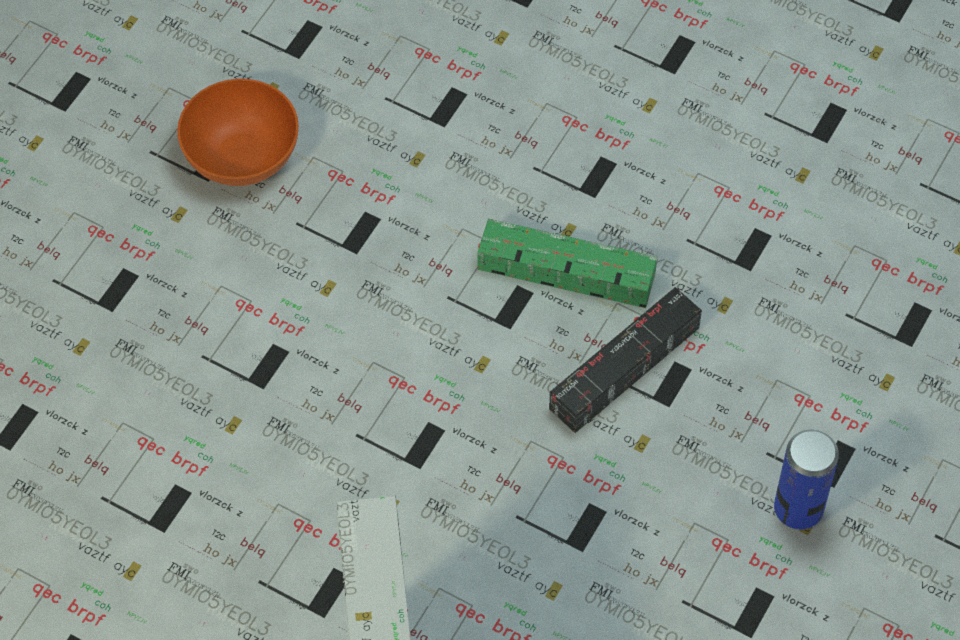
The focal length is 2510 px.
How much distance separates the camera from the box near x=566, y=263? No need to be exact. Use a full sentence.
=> From where the picture was taken, the box near x=566, y=263 is about 9 feet away.
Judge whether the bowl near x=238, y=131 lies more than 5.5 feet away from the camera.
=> yep
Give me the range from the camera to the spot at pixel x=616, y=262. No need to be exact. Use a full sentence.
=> As far as I can tell, the spot at pixel x=616, y=262 is 9 feet from the camera.
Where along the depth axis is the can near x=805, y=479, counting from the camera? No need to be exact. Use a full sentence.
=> The can near x=805, y=479 has a depth from the camera of 8 feet.
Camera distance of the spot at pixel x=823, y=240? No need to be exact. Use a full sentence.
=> Along the camera's viewing axis, the spot at pixel x=823, y=240 is 9 feet out.
